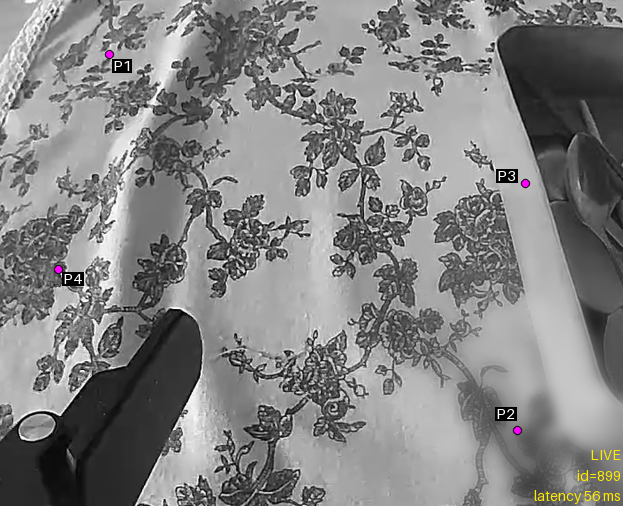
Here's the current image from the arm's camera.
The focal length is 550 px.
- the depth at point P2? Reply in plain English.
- The range from the camera to point P2 is 199 mm.
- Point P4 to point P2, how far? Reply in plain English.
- The Euclidean distance from point P4 to point P2 measures 226 mm.
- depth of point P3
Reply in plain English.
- The range from the camera to point P3 is 214 mm.
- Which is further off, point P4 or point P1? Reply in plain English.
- Of point P4 and point P1, the more distant from the viewpoint is point P1.
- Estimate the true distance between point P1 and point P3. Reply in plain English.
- distance from point P1 to point P3 is roughly 294 mm
